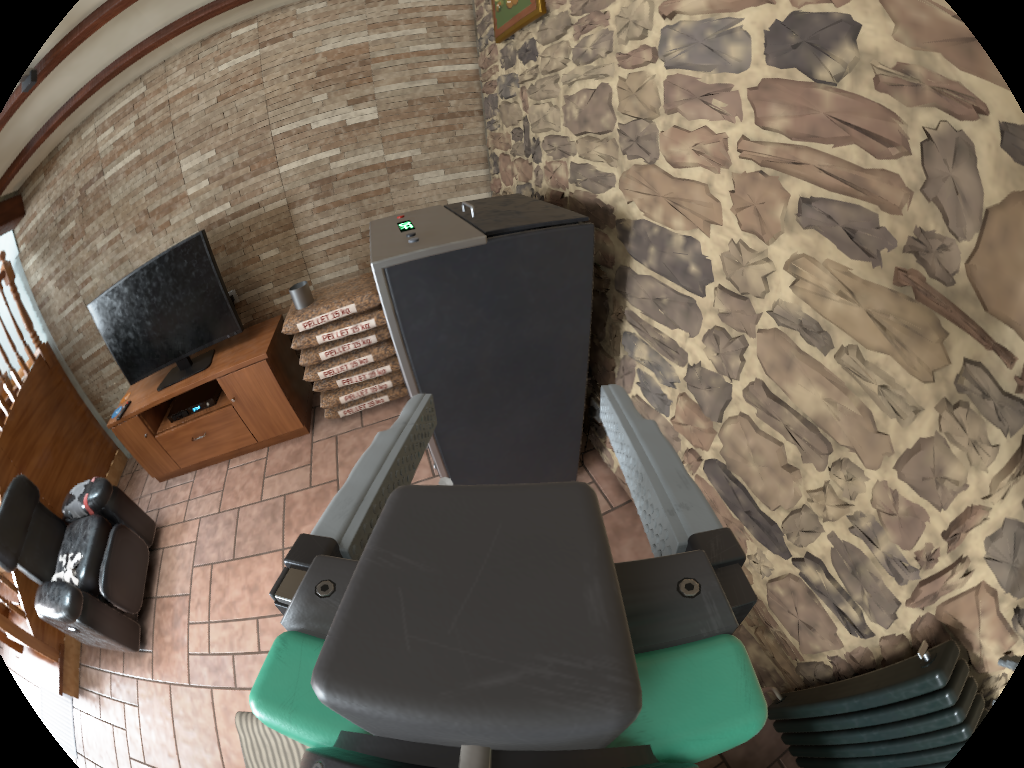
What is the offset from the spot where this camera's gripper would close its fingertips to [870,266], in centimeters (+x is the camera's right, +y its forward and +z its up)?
(58.0, 15.9, 20.1)

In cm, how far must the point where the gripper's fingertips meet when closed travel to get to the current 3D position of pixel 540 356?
80.6

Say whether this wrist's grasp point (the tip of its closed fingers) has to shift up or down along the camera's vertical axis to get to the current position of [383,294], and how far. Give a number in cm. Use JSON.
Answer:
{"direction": "up", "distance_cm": 20.1}

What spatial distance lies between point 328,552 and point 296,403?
2.064 meters

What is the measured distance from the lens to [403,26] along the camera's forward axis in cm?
107.0

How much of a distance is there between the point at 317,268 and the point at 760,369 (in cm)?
211.0

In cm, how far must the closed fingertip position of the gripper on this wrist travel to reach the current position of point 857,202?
64.6

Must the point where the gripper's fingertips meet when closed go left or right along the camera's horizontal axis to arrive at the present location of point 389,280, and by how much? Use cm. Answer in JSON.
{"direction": "left", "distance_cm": 26.1}

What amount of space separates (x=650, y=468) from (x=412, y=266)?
0.693 meters

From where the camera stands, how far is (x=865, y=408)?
39.4cm

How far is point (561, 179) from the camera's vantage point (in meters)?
1.129

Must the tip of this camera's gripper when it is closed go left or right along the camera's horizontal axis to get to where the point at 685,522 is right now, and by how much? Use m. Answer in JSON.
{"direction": "right", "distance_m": 0.041}

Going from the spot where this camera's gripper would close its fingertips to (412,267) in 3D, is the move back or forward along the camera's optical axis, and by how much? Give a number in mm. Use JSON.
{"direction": "forward", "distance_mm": 518}

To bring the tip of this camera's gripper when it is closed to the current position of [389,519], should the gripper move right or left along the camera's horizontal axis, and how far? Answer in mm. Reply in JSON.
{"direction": "left", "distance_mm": 19}

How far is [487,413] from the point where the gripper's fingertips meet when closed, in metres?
0.858

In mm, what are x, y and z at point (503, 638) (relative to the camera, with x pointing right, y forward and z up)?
(-1, 27, -24)

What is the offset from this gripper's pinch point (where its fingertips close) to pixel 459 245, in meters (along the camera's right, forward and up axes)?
(-0.114, 0.526, 0.304)

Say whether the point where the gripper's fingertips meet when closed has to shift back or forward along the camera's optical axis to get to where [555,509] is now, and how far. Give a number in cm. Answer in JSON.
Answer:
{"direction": "back", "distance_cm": 12.5}

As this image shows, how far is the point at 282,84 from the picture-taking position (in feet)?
3.371

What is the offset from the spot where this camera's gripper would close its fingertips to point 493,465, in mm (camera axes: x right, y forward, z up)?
(-66, 1009, -270)
